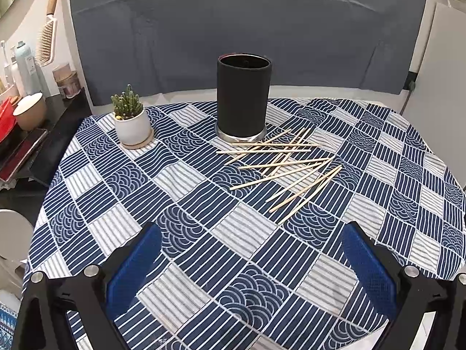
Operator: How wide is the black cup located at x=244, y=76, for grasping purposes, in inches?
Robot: Maybe 3.8 in.
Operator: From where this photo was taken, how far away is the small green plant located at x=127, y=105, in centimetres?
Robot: I'd say 38.2 cm.
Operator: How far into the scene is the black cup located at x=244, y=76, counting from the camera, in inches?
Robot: Depth: 14.7 in.
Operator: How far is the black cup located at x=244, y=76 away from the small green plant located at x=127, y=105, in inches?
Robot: It comes to 9.2 in.
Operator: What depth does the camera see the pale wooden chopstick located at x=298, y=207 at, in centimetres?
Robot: That's 35.1 cm.
